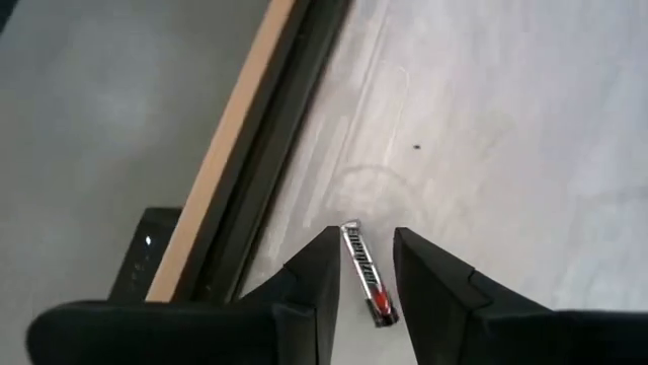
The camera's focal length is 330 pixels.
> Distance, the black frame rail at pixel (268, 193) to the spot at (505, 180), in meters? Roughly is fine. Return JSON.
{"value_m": 0.10}
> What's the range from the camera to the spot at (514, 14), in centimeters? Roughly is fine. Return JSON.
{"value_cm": 16}
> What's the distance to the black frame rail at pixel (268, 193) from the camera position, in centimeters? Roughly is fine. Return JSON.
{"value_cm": 13}
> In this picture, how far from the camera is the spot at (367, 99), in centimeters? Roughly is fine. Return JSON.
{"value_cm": 15}
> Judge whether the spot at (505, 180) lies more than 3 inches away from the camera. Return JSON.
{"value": true}
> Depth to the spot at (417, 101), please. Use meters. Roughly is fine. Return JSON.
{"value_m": 0.15}
